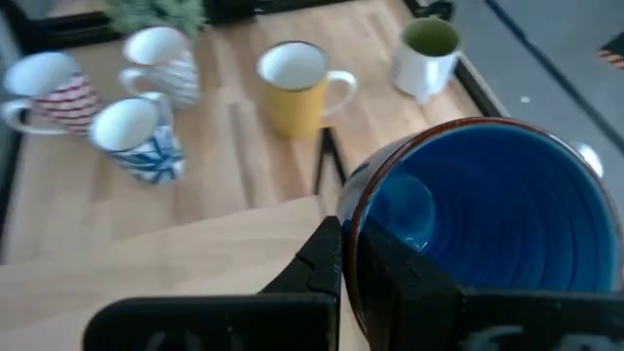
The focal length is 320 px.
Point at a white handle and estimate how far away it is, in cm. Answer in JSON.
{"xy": [14, 106], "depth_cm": 41.3}
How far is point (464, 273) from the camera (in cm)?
14.2
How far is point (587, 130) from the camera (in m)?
1.634
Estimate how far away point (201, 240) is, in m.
0.372
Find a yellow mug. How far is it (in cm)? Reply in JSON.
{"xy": [295, 73], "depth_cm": 42.7}
